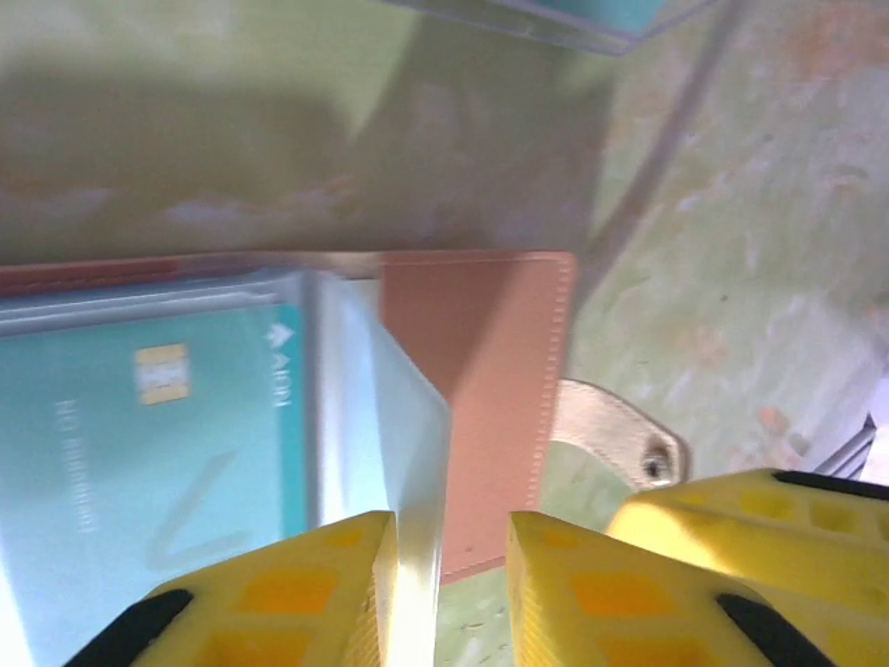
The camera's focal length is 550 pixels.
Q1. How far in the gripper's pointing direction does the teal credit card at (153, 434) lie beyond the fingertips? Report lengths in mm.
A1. 9 mm

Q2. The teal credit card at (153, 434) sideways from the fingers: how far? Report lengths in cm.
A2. 5.5 cm to the left

